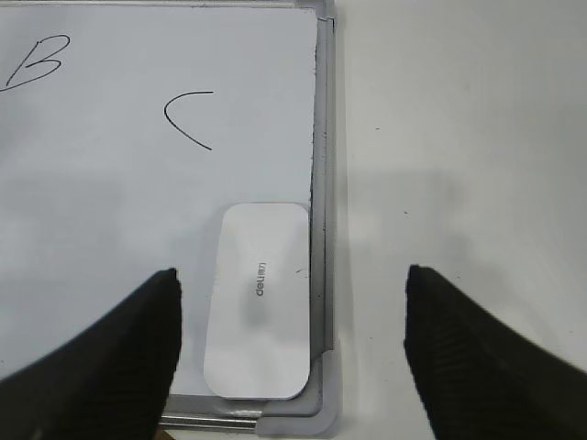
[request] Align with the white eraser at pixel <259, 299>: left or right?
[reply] left
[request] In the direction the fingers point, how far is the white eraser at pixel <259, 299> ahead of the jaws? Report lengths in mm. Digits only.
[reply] 125
